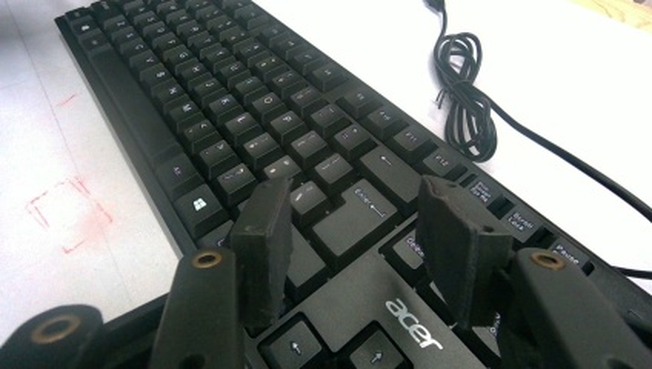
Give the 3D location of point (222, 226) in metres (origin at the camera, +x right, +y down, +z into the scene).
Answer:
(-0.043, 0.018, 0.139)

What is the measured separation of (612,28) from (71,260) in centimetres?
39.9

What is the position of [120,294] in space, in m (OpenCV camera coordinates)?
(-0.087, 0.047, 0.141)

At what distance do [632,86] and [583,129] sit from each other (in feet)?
0.218

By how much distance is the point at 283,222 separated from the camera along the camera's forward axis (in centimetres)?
8.9

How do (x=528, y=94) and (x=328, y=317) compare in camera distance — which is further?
(x=528, y=94)

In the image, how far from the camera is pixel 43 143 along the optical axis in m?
0.194

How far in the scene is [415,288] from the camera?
0.126m

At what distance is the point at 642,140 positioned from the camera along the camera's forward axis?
7.65 inches

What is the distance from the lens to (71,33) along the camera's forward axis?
0.237 meters

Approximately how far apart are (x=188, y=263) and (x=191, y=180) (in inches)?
3.60

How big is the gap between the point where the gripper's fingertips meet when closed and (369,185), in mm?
37

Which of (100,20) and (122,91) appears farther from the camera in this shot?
(100,20)

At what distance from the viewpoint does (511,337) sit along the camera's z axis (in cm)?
6.7

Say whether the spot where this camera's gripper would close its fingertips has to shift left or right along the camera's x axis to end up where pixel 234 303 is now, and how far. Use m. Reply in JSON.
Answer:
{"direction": "left", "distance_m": 0.025}

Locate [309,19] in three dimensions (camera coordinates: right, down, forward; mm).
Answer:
(-13, -135, 272)

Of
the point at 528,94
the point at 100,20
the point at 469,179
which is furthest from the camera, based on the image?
the point at 100,20

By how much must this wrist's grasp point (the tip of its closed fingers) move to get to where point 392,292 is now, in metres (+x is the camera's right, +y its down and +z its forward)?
(0.016, 0.034, 0.012)

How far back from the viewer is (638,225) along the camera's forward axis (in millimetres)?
159

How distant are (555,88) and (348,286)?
0.666ft

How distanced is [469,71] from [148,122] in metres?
0.198

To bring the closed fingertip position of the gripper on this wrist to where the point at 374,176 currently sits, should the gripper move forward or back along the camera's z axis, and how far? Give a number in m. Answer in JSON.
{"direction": "forward", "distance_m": 0.038}

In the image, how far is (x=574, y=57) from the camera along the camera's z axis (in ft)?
0.798

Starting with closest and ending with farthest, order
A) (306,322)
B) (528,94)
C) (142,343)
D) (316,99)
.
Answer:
(142,343) < (306,322) < (316,99) < (528,94)

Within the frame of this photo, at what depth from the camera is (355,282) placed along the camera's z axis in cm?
12.7

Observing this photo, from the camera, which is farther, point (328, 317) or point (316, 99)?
point (316, 99)

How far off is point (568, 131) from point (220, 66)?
213 millimetres
